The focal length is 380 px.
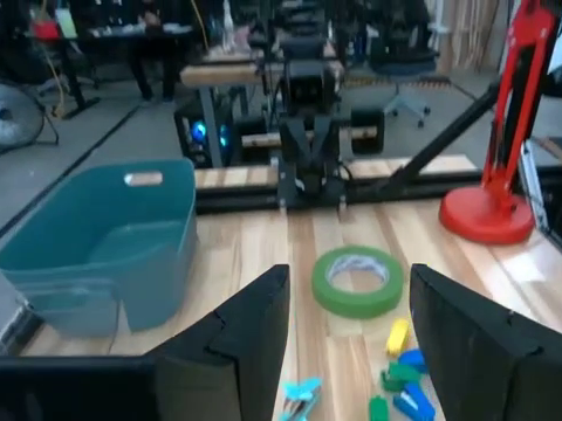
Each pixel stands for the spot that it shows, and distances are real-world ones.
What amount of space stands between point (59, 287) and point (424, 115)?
11.459 feet

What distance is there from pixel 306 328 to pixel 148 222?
353 millimetres

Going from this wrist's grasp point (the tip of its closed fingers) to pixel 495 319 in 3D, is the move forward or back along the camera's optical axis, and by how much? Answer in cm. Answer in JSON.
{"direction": "back", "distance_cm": 4.0}

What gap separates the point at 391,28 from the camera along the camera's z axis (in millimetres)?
2558

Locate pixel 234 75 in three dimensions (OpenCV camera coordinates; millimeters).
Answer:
(-206, -618, 1762)

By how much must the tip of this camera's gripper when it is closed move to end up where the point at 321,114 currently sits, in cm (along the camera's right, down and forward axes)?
(3.1, -14.1, 36.5)

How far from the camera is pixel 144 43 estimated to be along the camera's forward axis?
378.8 centimetres

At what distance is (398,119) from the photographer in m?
3.399

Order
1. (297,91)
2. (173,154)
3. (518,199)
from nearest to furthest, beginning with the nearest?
(297,91), (518,199), (173,154)

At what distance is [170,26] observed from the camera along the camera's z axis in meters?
3.552

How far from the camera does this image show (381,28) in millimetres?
2586

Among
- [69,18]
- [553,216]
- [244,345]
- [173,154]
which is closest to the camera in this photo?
[244,345]

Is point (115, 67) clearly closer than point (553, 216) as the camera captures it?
No

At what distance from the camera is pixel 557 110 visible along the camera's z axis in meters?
3.348

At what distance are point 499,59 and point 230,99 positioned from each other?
3.873 metres

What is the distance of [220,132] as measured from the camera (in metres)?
2.031

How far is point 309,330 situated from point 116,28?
390.6 centimetres

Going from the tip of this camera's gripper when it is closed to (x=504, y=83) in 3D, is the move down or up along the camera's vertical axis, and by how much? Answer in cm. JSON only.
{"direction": "up", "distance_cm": 20.0}

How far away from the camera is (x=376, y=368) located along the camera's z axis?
0.398 meters

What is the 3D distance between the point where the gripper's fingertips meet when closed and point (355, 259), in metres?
0.436

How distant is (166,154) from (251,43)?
1.623m

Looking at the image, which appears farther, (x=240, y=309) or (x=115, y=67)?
(x=115, y=67)

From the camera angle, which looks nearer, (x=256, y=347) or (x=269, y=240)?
(x=256, y=347)

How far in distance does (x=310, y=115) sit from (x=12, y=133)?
3.597m

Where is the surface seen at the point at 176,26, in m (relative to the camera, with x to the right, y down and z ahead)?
(-0.942, -1.678, 3.549)

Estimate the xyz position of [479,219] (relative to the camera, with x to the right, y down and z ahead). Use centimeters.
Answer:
(31.6, 1.4, 57.5)

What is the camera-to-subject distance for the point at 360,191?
684 millimetres
